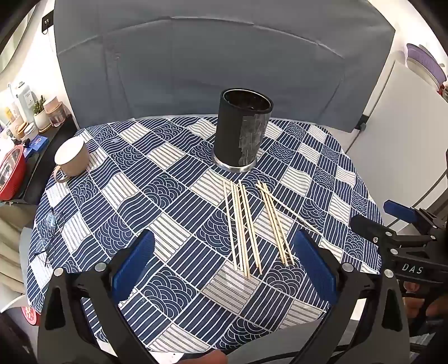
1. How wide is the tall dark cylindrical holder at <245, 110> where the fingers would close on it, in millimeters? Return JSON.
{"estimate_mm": 98}
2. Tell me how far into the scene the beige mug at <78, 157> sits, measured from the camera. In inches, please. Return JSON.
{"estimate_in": 12.0}
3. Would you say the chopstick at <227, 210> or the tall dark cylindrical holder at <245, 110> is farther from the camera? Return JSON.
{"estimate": "chopstick"}
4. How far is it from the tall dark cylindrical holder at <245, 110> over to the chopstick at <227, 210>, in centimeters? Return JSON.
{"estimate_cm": 19.2}
